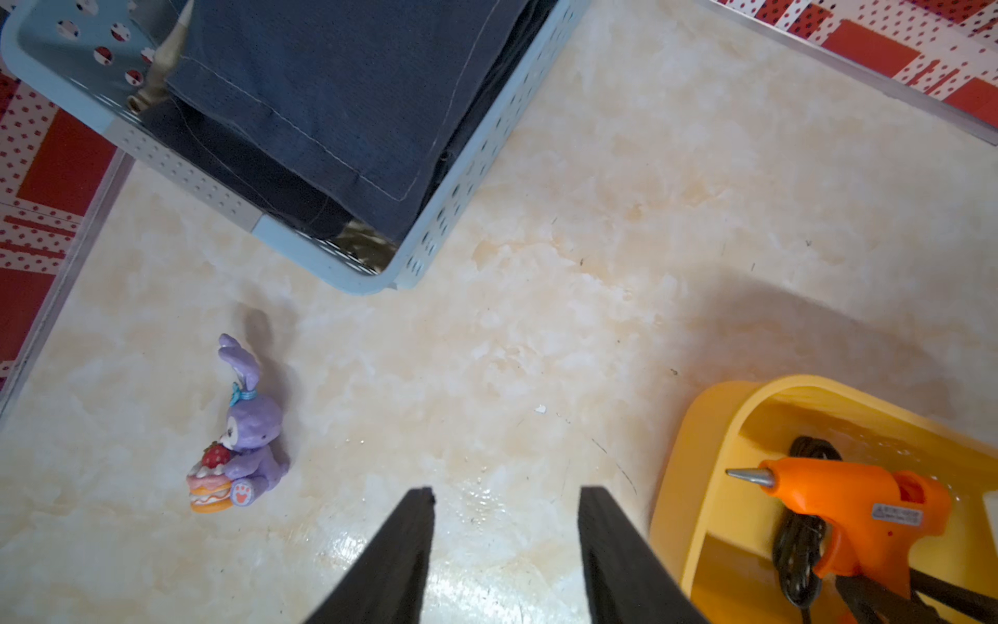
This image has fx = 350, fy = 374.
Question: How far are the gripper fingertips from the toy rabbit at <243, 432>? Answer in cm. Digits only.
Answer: 18

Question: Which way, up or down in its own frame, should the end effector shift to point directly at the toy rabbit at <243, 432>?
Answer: down

